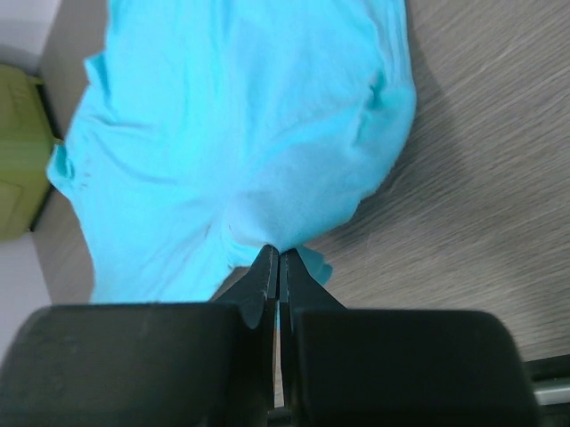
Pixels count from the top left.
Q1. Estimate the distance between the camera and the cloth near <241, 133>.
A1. 33.5 centimetres

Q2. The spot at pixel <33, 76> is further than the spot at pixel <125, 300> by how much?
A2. 15.7 centimetres

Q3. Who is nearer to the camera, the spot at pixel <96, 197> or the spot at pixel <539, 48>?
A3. the spot at pixel <539, 48>

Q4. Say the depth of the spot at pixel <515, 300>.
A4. 22.5 centimetres

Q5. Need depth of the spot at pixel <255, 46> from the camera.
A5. 32.2 centimetres

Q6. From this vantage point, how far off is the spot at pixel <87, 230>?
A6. 59.2 centimetres

